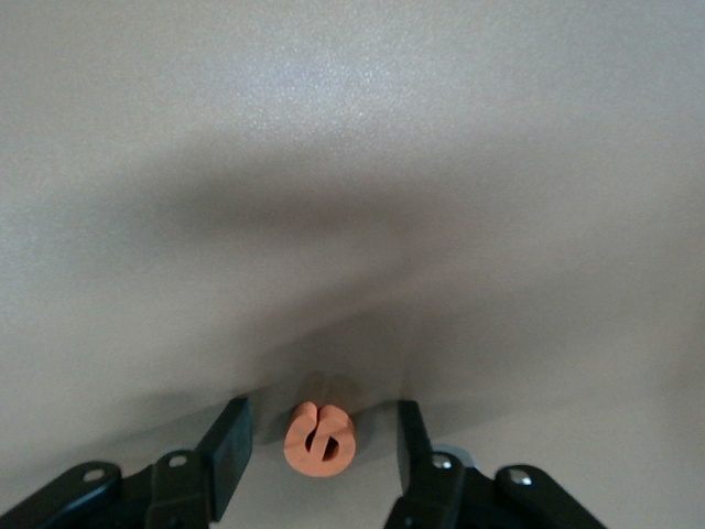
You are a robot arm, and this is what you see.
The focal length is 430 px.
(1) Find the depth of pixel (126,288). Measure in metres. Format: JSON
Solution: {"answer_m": 0.141}
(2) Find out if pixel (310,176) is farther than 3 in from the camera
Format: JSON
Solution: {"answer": true}
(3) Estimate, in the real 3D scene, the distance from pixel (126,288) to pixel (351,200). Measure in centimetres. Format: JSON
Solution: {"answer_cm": 8.1}
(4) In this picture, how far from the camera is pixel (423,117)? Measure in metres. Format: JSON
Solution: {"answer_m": 0.132}
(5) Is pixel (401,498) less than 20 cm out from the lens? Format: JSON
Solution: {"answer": true}
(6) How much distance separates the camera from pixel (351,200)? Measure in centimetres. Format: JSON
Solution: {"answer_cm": 13.8}
